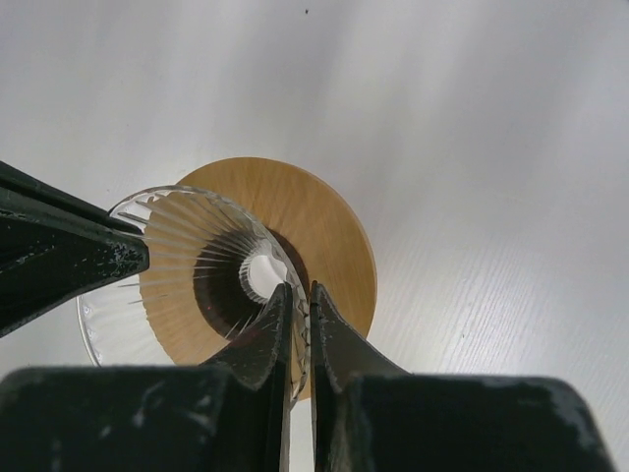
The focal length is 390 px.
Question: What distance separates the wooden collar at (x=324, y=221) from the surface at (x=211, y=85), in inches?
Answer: 8.8 inches

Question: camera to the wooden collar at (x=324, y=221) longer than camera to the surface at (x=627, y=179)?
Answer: no

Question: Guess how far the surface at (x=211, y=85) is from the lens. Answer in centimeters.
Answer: 32.7 centimeters

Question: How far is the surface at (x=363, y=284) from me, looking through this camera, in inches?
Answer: 6.6 inches

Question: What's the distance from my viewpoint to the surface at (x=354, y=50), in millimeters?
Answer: 298 millimeters

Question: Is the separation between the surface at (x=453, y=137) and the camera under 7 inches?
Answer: no

